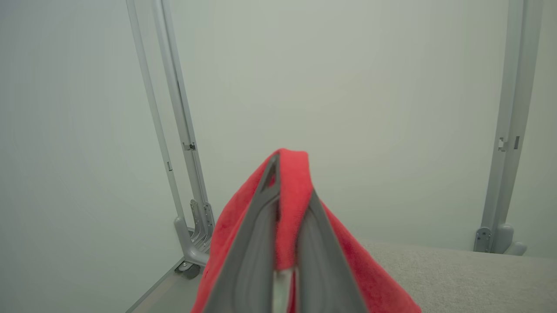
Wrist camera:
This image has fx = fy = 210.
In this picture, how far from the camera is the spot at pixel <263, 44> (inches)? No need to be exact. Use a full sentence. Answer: The z-distance from the camera to the spot at pixel <263, 44> is 26 inches.
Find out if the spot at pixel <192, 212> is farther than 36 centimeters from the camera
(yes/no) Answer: Yes.
